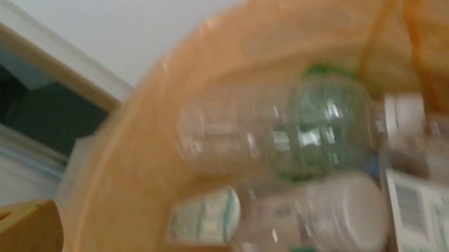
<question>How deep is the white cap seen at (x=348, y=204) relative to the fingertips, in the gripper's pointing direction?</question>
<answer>About 8.5cm.</answer>
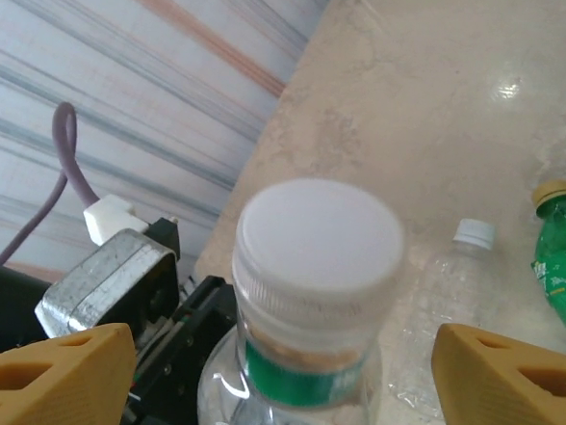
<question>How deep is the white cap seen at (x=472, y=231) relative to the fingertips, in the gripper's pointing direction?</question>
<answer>About 23.2cm.</answer>
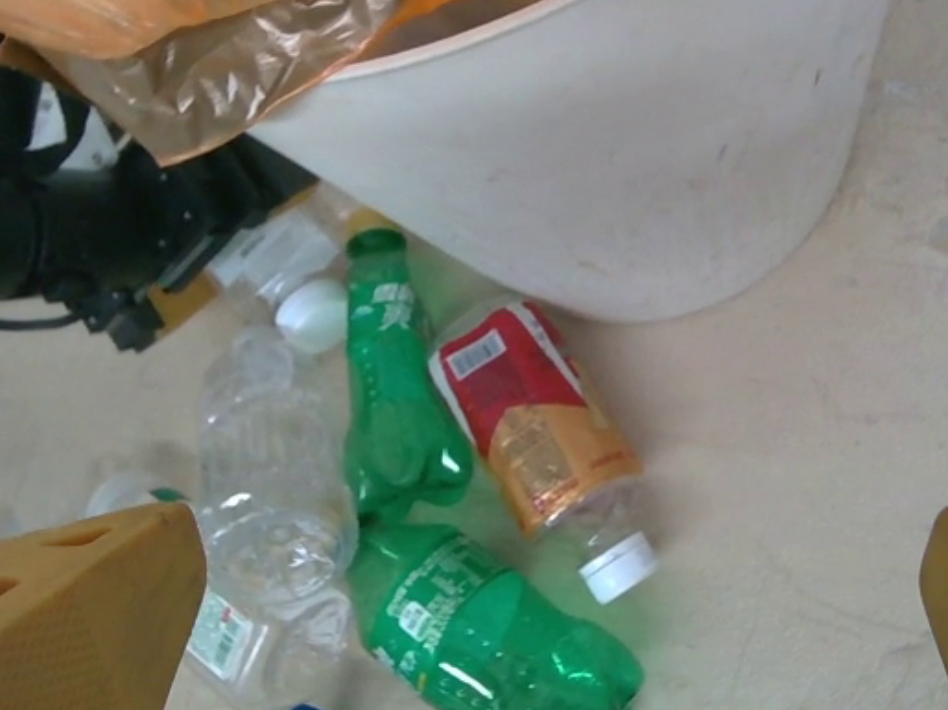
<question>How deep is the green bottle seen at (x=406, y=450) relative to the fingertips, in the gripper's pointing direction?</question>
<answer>About 17.2cm.</answer>
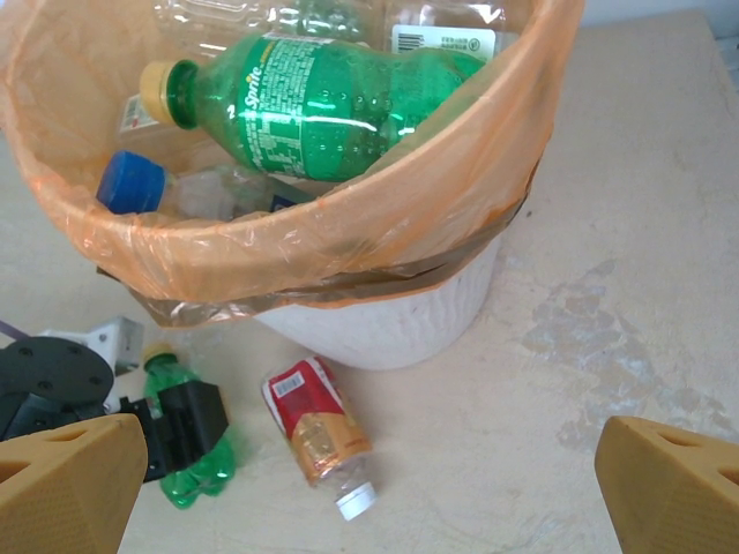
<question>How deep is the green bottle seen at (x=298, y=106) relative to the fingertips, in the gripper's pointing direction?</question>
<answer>About 12.2cm.</answer>
